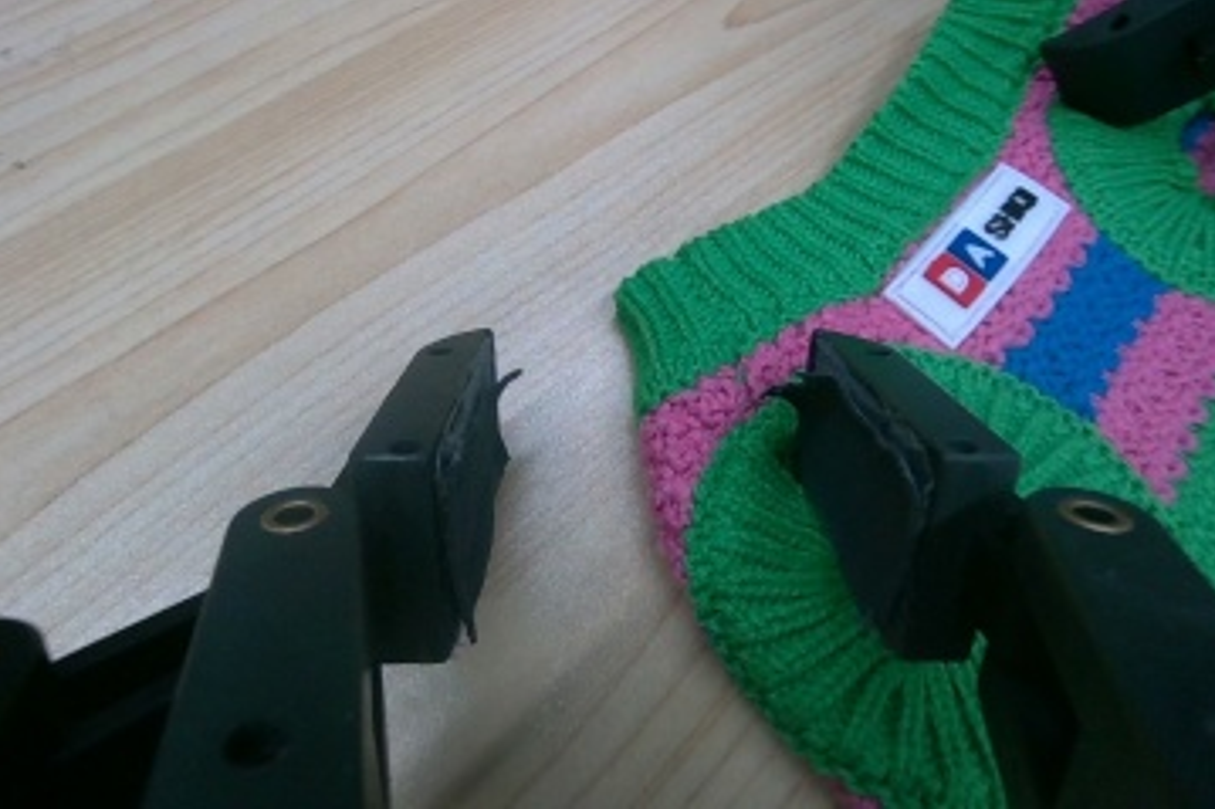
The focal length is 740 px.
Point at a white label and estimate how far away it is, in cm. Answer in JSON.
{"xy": [966, 269], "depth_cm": 11.2}
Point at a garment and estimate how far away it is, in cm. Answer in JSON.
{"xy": [1135, 367], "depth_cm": 10.5}
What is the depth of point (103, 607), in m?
0.098
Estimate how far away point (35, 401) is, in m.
0.110
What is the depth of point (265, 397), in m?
0.112
